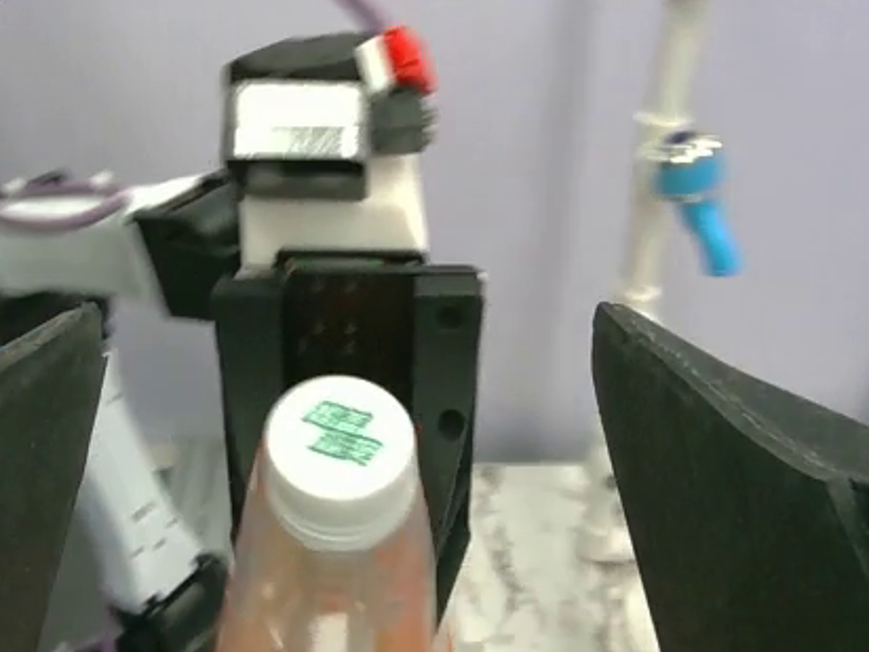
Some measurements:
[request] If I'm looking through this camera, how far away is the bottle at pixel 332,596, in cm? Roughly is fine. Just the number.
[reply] 17
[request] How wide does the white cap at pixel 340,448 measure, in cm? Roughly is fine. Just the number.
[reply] 3
